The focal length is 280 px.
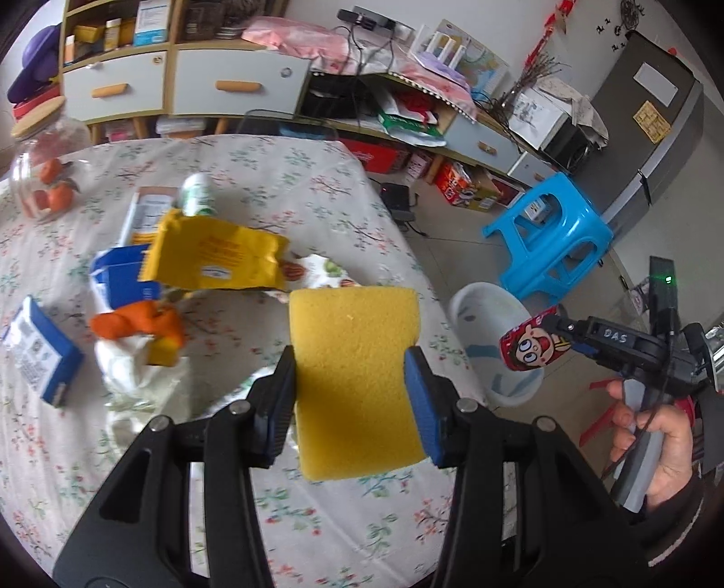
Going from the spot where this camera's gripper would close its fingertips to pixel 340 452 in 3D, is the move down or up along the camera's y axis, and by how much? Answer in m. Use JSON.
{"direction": "down", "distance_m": 0.037}

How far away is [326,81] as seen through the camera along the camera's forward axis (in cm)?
63.7

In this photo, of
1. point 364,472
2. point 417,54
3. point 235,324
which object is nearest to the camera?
point 364,472

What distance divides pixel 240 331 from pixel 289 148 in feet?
0.970

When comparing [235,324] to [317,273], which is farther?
[317,273]

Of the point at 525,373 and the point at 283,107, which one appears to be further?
the point at 283,107

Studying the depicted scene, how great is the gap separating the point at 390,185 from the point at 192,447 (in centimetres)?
79.3

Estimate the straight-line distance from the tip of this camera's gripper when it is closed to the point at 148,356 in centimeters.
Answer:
13.0

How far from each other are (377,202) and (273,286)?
21.5 cm

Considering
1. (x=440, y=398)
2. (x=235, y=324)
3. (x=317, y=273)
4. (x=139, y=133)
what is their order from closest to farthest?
(x=440, y=398) → (x=235, y=324) → (x=317, y=273) → (x=139, y=133)

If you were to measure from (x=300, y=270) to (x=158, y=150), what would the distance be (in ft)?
0.924

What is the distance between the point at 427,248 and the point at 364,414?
83.2cm

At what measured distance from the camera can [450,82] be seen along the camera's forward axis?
0.758 metres

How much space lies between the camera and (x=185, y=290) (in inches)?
6.95

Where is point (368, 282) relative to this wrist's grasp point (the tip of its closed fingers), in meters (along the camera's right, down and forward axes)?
(0.018, -0.037, 0.160)

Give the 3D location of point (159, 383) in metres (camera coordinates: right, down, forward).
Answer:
(-0.117, 0.060, 0.132)

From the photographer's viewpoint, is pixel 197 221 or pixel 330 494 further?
pixel 197 221

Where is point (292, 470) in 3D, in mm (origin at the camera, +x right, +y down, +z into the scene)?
(-42, 135, 166)

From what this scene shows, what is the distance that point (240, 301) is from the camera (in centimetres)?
22.8

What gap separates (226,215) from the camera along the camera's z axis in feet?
0.896

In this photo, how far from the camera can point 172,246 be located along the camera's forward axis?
17.1 centimetres

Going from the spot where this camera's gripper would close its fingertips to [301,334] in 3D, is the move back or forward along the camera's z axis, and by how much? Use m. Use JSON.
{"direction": "back", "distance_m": 0.018}

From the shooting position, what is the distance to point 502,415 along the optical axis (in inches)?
24.39

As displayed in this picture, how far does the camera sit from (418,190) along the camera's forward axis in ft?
3.578

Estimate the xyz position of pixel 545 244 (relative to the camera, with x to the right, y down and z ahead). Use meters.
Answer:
(0.678, -0.141, 0.796)

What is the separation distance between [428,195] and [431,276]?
458 millimetres

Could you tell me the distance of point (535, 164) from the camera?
3.546ft
